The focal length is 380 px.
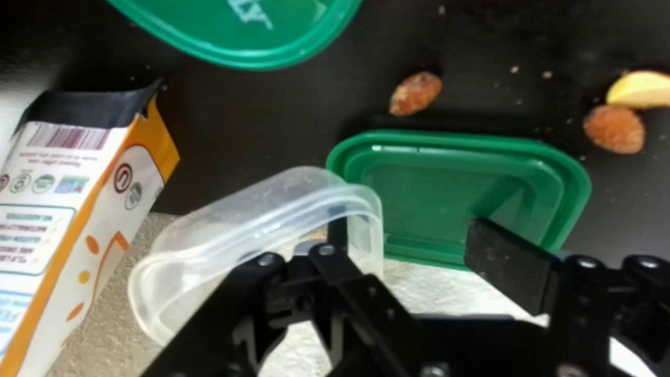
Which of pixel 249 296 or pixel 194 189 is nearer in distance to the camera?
pixel 249 296

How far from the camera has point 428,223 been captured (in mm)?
170

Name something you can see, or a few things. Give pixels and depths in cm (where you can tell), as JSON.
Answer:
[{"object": "clear plastic container", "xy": [236, 220]}, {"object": "green rectangular lid", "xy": [429, 193], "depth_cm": 15.3}, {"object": "round green lid", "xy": [250, 39], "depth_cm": 11.2}, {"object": "orange-and-white carton", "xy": [73, 199]}]

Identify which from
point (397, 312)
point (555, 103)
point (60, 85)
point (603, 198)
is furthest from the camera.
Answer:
point (60, 85)

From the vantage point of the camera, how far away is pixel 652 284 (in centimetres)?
10.7

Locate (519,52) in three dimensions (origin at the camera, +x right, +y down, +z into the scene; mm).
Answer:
(48, -36, 100)

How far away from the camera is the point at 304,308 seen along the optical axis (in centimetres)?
11.8

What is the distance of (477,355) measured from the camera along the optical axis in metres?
0.084

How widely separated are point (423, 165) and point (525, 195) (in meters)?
0.038

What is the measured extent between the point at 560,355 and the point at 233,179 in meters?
0.155

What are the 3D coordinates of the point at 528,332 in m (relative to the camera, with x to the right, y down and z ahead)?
(0.043, 0.032, 0.087)

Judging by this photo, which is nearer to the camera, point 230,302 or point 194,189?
point 230,302

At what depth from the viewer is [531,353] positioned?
81 millimetres

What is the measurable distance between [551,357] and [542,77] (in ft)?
0.234

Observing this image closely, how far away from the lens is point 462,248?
7.00 inches

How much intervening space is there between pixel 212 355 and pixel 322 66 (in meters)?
0.086

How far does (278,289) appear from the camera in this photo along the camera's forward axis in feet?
0.359

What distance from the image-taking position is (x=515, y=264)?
0.124 meters
